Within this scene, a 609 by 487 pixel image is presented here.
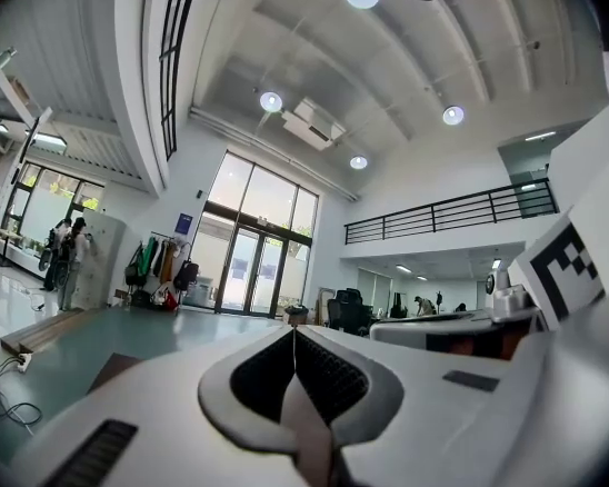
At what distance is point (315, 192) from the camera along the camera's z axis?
615.8 cm

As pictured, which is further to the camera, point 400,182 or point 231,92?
point 400,182

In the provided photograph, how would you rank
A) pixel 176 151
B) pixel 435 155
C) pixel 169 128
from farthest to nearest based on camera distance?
pixel 435 155, pixel 176 151, pixel 169 128

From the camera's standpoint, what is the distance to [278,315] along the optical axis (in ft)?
15.908

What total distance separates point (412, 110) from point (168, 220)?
23.766 ft

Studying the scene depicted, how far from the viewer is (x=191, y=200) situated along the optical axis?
11.379ft

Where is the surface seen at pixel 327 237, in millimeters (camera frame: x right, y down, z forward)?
(815, -219, 6011)

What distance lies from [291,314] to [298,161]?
4593 millimetres

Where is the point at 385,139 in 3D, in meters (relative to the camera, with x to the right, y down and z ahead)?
(2.796, -3.550, 5.015)

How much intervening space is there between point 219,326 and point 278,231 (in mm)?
3127

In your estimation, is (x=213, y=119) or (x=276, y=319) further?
(x=276, y=319)

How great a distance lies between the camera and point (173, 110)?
2.124 m

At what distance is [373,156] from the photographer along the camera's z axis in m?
5.840

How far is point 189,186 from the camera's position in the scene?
3452mm

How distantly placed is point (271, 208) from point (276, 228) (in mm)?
648

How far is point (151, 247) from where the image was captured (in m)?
2.600

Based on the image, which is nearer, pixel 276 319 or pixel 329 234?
pixel 276 319

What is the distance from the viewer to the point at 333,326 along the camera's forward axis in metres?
2.203

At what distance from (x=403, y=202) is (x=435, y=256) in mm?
1852

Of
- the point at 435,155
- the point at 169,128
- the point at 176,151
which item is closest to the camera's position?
the point at 169,128

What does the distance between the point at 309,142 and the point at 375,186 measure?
289.7 centimetres

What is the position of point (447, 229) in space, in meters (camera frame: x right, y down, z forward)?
(3.593, -0.351, 3.583)

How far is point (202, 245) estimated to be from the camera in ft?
12.601
